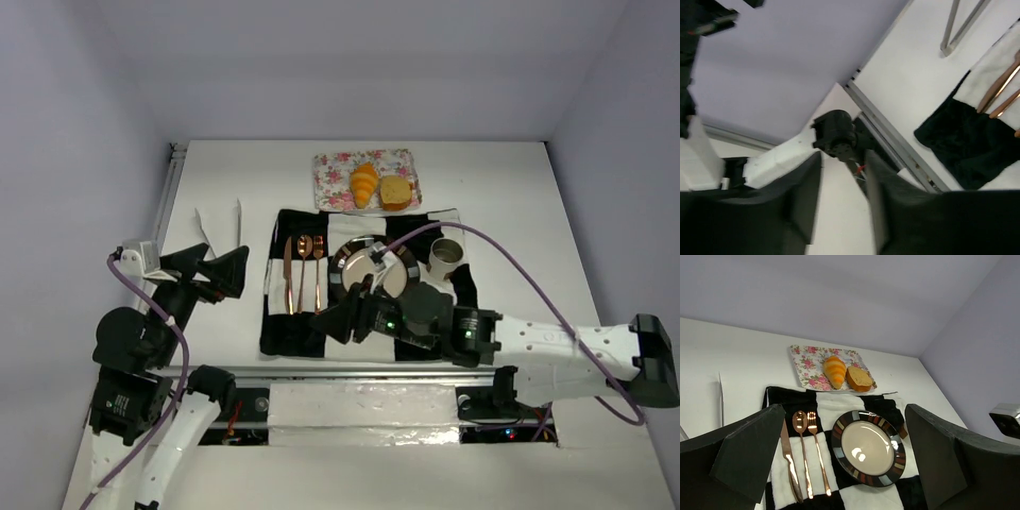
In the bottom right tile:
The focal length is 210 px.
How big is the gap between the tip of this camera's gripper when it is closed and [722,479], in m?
0.086

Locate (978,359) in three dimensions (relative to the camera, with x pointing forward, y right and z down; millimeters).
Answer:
(864, 534, -112)

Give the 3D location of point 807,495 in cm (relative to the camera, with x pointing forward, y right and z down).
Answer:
(42.7, -9.2, 22.7)

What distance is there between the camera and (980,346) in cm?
86.0

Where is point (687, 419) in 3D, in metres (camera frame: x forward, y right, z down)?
(0.430, -0.343, 0.072)

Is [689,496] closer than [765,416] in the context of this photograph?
Yes

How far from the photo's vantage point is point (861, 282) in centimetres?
71.5

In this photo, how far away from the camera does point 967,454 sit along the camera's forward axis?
6.9cm

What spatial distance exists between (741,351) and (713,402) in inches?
7.93

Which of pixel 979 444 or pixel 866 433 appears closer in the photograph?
pixel 979 444

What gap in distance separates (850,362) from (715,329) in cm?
46.6

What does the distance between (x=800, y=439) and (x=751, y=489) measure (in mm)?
418

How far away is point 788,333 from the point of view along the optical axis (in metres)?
0.770

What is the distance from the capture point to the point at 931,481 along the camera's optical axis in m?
0.100

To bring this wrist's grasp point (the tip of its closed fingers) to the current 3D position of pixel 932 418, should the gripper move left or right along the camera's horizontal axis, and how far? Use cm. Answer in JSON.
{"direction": "right", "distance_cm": 4.9}

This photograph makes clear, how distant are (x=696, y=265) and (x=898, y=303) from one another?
656mm

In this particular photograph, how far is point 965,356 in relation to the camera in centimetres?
91.6

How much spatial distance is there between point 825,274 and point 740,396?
0.450 meters

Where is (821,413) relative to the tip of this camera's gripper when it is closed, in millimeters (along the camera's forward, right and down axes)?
(433, -78, 61)

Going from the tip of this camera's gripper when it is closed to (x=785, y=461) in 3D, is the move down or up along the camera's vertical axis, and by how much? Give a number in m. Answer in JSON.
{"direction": "down", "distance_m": 0.149}

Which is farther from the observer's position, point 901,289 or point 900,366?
point 900,366

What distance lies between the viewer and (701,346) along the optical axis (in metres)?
0.572

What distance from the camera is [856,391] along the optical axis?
2.355 ft

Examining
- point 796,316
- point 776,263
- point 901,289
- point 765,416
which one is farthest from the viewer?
point 901,289

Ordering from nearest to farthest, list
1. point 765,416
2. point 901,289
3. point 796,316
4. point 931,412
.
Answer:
point 765,416
point 796,316
point 901,289
point 931,412

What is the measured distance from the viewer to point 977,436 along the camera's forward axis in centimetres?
8.5

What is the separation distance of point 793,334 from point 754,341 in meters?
0.158
